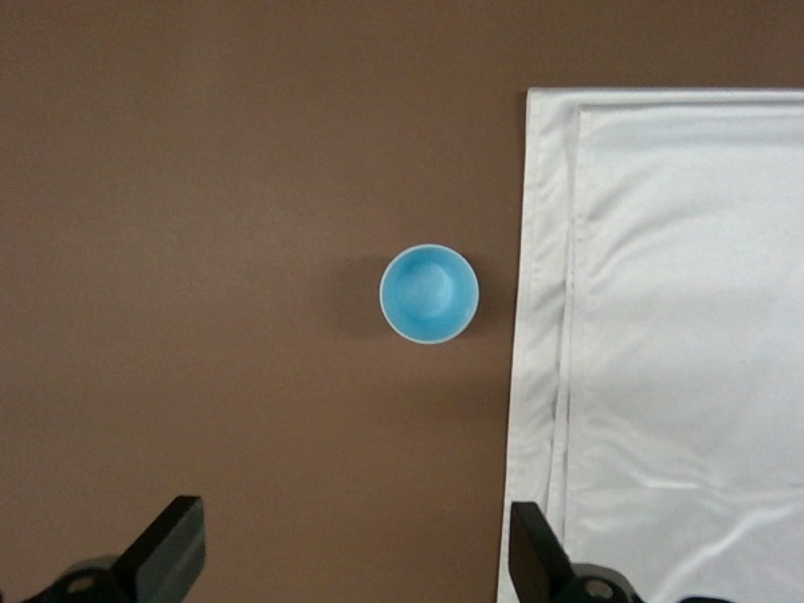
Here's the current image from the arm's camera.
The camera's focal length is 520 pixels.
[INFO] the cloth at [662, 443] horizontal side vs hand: Right
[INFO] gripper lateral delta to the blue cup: Right by 5 centimeters
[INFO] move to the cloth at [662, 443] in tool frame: Right by 27 centimeters, down by 8 centimeters, forward by 32 centimeters
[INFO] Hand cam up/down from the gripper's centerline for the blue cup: Up
